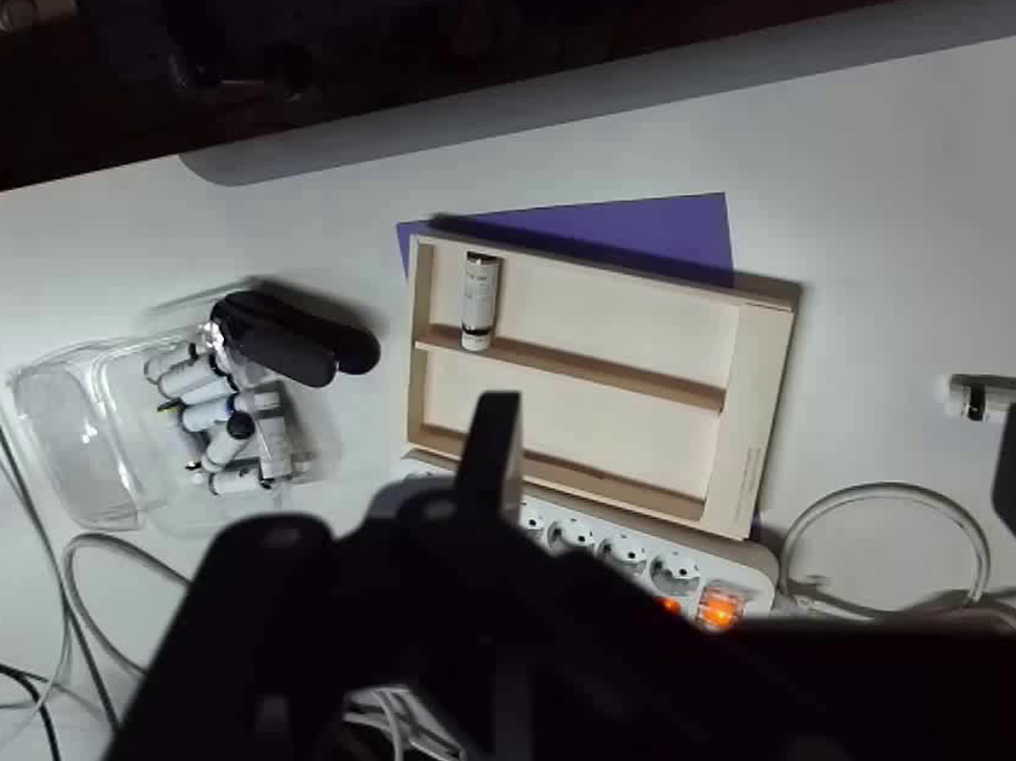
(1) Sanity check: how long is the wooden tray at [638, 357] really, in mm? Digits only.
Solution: 285
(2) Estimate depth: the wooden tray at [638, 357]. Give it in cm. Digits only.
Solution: 66
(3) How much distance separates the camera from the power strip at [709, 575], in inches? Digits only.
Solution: 26
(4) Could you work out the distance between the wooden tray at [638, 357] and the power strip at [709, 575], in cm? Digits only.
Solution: 17
